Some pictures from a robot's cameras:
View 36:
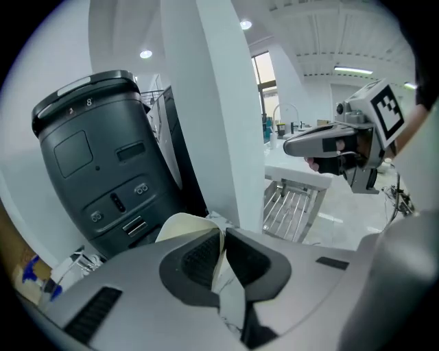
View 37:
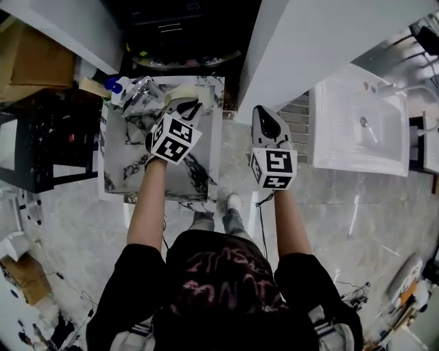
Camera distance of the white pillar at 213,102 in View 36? 8.5 in
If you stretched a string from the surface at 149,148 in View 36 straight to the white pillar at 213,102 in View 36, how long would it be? 14.0 in
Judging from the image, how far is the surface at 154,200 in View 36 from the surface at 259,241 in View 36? 19.7 in
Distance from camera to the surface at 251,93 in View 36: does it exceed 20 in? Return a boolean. False
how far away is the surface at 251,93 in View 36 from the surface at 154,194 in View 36 21.9 in
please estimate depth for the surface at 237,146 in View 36 10.7 in
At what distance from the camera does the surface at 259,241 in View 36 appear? 2.7 in
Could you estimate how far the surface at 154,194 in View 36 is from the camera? 16.9 in
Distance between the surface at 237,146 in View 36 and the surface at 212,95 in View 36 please 5.6 in
